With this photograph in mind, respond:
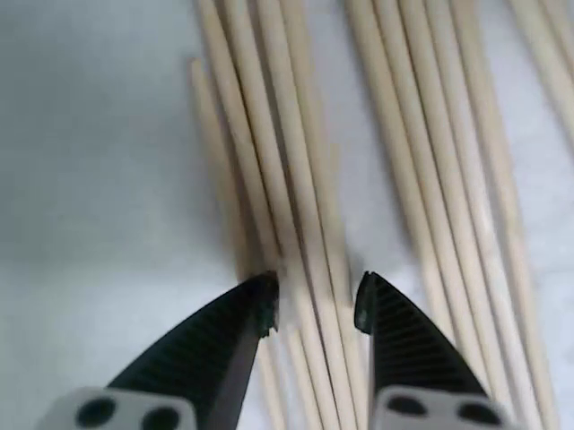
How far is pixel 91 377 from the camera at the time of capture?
6.52 inches

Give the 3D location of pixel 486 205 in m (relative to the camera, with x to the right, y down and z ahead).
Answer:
(0.070, -0.004, 0.148)

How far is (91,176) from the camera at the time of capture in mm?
142

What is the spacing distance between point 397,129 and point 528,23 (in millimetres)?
53

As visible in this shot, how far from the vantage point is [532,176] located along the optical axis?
150 mm

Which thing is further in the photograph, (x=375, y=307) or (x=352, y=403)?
(x=352, y=403)

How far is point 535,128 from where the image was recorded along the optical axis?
14.5 cm

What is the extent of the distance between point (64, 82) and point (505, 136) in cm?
15.0

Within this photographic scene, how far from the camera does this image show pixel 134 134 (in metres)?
0.138

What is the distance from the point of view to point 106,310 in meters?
0.158

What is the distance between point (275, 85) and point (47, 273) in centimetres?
11.0

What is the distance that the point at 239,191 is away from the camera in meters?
0.147

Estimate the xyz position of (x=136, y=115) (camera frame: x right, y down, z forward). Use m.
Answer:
(-0.053, -0.034, 0.136)

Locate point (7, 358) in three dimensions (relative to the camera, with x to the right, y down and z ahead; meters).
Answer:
(-0.114, 0.057, 0.160)

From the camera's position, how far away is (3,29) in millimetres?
123

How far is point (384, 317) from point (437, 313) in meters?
0.053

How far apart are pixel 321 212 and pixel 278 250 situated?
22mm

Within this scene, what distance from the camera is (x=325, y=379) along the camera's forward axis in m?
0.154

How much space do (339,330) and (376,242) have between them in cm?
3.6
